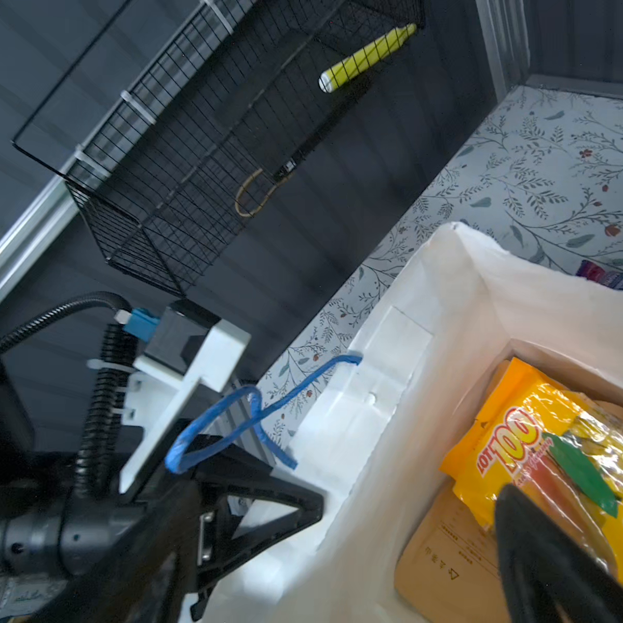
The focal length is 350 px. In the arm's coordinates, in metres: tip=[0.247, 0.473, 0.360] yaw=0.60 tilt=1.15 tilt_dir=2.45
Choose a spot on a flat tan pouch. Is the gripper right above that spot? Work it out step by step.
Flat tan pouch: at (442, 566)
Spot straight below the gripper: (522, 542)
Error right in the image ≈ -0.074 m
Error up in the image ≈ -0.018 m
Image right, in the arm's axes = (cos(yaw), sin(yaw)) = (cos(0.60), sin(0.60)) = (0.825, 0.565)
Image up, in the arm's axes = (-sin(yaw), cos(yaw)) = (-0.565, 0.825)
Move = error right × image right + error up × image up = -0.074 × (0.825, 0.565) + (-0.018) × (-0.565, 0.825) = (-0.051, -0.057) m
Target = tip + move = (0.247, 0.473) + (-0.051, -0.057) = (0.196, 0.416) m
Length of the move = √((-0.051)² + (-0.057)²) = 0.076 m
Lined up (within 0.02 m)? 0.076 ≥ 0.02, so no
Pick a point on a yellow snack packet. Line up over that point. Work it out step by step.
Yellow snack packet: at (621, 486)
Spot straight below the gripper: (522, 542)
Error right in the image ≈ 0.086 m
Error up in the image ≈ 0.026 m
Image right, in the arm's axes = (cos(yaw), sin(yaw)) = (cos(0.60), sin(0.60)) = (0.825, 0.565)
Image up, in the arm's axes = (-sin(yaw), cos(yaw)) = (-0.565, 0.825)
Move = error right × image right + error up × image up = 0.086 × (0.825, 0.565) + 0.026 × (-0.565, 0.825) = (0.056, 0.070) m
Target = tip + move = (0.247, 0.473) + (0.056, 0.070) = (0.303, 0.543) m
Length of the move = √(0.056² + 0.070²) = 0.090 m
Lined up to begin with (within 0.02 m)? 0.090 ≥ 0.02, so no
